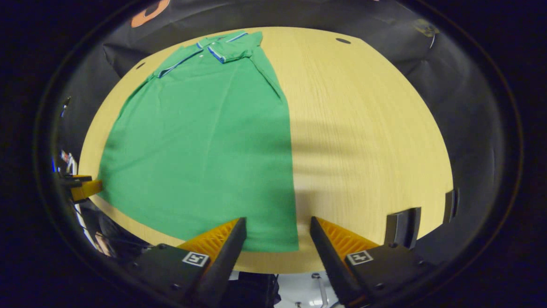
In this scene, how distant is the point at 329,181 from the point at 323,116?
9.4cm

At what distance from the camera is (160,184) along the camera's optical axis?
153mm

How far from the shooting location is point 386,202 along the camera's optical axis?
0.451 ft

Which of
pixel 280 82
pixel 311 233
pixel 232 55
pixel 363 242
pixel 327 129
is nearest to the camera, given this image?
pixel 363 242

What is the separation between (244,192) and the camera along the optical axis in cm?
15.1

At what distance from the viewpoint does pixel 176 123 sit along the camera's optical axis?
18.6cm

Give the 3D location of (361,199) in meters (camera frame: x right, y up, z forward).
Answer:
(0.098, -0.058, 0.142)

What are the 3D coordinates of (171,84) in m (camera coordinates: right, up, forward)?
(-0.209, 0.162, 0.226)

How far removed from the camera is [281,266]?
0.119 metres

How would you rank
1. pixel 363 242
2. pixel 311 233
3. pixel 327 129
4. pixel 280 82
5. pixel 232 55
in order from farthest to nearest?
pixel 232 55, pixel 280 82, pixel 327 129, pixel 311 233, pixel 363 242

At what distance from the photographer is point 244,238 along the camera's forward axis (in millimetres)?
126

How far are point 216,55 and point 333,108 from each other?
0.965 feet

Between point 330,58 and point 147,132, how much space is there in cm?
39.4

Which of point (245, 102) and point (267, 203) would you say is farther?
point (245, 102)

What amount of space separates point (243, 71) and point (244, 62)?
0.129 feet

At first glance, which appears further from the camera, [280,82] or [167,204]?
[280,82]

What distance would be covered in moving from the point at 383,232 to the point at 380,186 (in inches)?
2.65

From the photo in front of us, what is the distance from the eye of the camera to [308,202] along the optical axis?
0.146 meters

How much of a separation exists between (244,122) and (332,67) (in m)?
0.219

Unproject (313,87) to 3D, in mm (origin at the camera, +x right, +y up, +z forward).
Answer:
(61, 116, 208)

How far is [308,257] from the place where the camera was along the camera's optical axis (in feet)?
0.399

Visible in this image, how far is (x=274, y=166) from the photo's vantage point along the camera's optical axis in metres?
0.162

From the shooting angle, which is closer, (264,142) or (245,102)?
(264,142)
